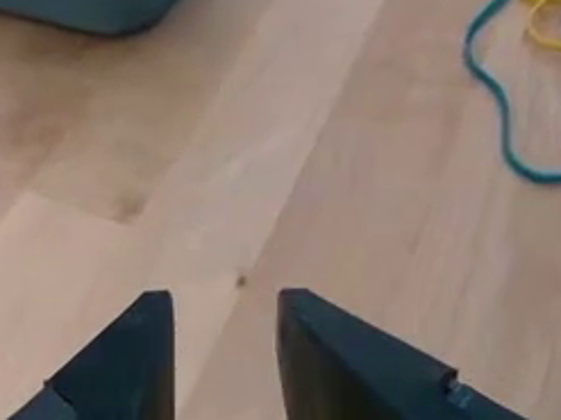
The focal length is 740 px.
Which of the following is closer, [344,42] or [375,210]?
[375,210]

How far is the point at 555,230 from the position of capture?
0.860 ft

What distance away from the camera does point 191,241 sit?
25.8 cm

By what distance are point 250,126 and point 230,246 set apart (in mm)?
56

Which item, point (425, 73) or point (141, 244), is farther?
point (425, 73)

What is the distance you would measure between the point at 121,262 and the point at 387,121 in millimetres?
115

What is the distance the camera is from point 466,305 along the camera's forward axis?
24.5 centimetres

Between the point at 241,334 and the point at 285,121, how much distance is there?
0.093 meters

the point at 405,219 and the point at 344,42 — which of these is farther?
the point at 344,42

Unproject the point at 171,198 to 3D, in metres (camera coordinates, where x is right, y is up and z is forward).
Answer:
(-0.041, 0.004, 0.269)

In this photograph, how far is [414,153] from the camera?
0.923 feet

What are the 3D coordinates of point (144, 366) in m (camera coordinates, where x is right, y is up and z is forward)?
(-0.015, -0.017, 0.078)

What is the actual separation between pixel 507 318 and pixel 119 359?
0.609ft

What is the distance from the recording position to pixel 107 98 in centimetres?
29.9

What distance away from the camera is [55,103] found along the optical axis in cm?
29.8

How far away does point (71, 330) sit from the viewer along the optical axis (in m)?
0.237

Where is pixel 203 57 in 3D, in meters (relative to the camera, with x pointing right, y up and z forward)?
(-0.033, 0.065, 0.313)

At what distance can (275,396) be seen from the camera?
0.740 ft

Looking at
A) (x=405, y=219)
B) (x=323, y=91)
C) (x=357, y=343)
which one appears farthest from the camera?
(x=323, y=91)

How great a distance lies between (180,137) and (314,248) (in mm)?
71

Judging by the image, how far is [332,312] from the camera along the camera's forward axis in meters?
0.099

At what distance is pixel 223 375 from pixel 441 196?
0.330 ft

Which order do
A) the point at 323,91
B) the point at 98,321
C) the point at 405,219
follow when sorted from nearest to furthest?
the point at 98,321 → the point at 405,219 → the point at 323,91
